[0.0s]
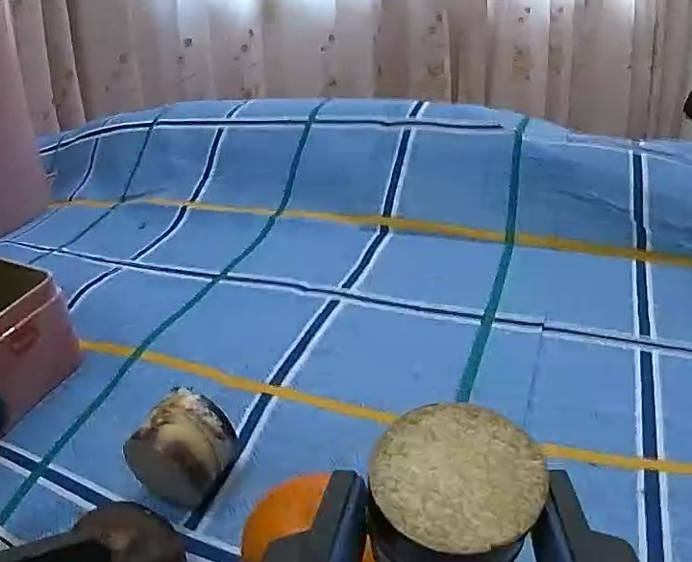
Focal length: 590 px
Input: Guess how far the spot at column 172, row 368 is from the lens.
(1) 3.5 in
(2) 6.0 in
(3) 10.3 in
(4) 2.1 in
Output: 3
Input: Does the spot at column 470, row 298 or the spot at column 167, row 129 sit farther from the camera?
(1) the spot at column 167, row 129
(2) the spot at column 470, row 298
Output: 1
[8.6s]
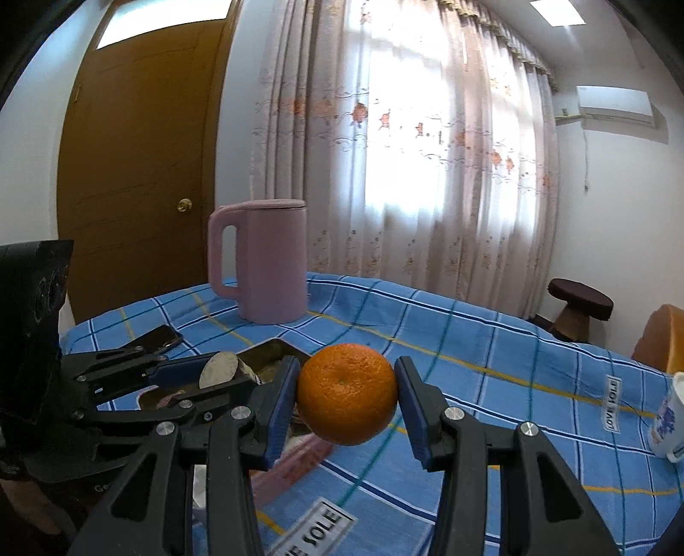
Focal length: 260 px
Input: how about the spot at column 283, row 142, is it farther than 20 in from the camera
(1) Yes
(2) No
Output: 1
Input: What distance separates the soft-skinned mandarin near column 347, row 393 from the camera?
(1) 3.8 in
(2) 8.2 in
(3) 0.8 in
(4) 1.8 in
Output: 1
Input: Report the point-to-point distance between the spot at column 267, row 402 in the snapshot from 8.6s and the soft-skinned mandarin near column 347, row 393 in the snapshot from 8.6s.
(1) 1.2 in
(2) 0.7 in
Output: 1
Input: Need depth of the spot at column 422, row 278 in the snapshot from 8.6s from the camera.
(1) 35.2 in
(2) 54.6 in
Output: 2
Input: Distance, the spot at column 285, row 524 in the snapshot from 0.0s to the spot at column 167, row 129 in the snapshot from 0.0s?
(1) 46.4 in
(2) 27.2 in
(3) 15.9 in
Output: 3
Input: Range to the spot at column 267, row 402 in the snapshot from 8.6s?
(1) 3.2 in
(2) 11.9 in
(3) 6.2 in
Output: 1
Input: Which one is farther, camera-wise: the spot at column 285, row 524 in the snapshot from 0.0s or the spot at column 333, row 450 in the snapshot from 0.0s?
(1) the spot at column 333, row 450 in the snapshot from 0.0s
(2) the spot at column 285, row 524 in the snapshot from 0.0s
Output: 1
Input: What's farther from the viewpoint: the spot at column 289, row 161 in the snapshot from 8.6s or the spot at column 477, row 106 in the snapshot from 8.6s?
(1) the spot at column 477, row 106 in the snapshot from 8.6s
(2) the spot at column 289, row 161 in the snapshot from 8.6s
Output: 1
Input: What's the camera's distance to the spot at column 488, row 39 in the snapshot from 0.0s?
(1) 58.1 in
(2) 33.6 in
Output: 1
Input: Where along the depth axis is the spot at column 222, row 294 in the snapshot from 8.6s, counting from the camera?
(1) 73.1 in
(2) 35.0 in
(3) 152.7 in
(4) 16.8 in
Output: 4
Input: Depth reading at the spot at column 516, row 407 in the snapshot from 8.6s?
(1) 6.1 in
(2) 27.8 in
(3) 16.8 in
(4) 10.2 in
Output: 4
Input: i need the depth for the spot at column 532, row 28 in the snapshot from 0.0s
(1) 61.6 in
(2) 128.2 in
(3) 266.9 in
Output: 1
